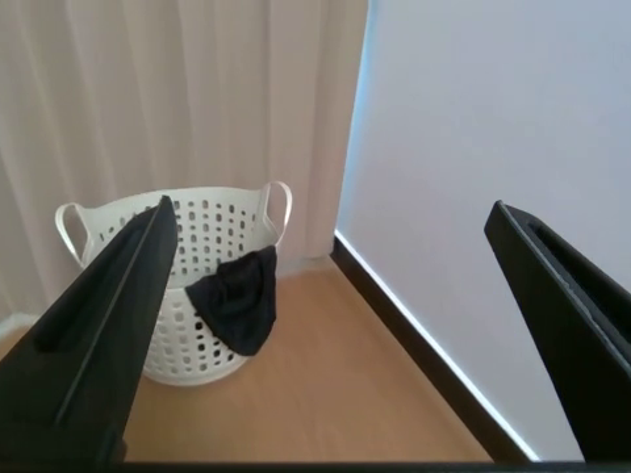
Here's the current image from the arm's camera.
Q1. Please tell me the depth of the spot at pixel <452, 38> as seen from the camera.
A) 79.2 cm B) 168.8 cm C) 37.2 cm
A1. A) 79.2 cm

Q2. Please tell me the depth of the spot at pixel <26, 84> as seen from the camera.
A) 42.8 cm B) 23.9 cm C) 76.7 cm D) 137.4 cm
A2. C) 76.7 cm

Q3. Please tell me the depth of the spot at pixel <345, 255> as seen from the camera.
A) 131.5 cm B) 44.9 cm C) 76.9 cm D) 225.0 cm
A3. A) 131.5 cm

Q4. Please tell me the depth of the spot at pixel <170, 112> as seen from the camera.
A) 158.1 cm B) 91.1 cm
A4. B) 91.1 cm

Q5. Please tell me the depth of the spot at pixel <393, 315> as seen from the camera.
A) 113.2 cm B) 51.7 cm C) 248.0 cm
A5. A) 113.2 cm

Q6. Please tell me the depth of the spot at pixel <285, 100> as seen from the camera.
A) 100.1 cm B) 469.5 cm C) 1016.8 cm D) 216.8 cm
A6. A) 100.1 cm

